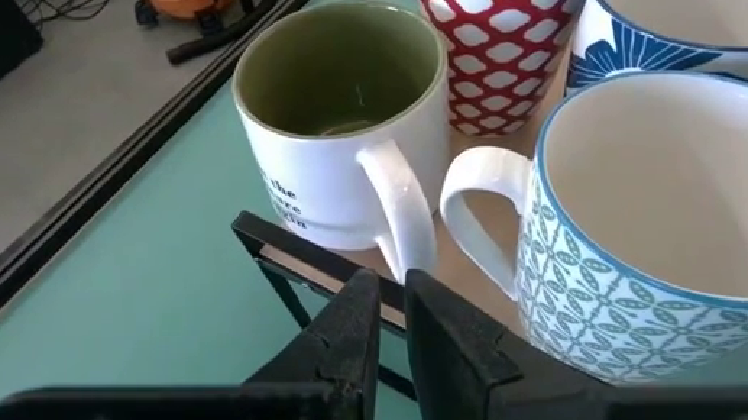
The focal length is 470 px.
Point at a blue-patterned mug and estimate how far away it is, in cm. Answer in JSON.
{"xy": [657, 194], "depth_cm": 16.6}
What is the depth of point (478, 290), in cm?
20.7
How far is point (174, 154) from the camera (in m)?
0.527
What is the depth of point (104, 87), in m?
2.018
